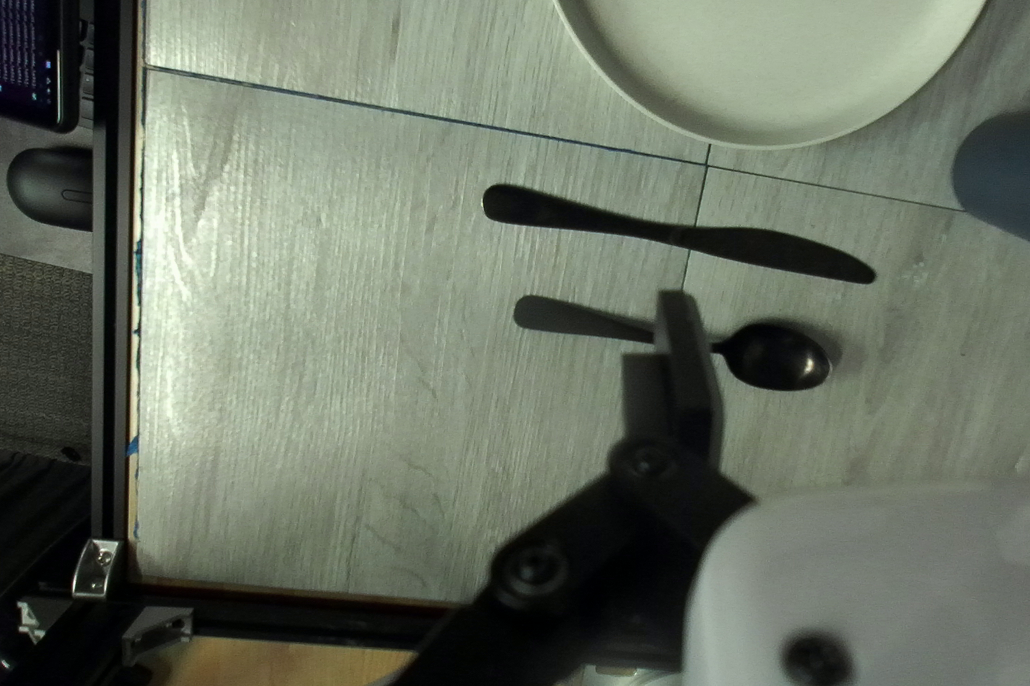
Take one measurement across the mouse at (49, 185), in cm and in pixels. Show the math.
Actual size ≈ 8.4 cm
Opposite edges: (49, 148), (49, 224)
Apparent size = 224 - 148 = 76 px
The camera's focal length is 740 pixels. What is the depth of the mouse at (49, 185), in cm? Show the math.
Distance from the camera = focal length · actual size / apparent size = 740 · 8.4 / 76 = 81.8 cm
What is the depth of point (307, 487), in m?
0.452
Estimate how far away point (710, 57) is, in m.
0.407
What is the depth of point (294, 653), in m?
0.475
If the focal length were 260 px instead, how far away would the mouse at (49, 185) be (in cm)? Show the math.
Distance from the camera = focal length · actual size / apparent size = 260 · 8.4 / 76 = 28.7 cm
